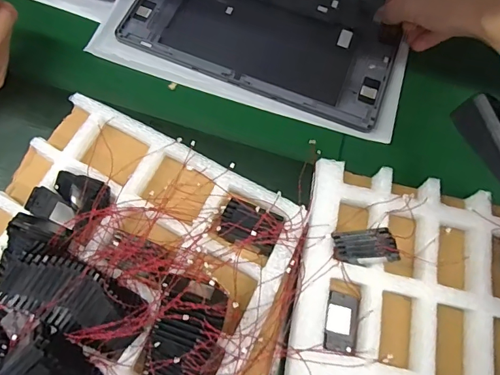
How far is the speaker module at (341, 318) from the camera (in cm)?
28.6
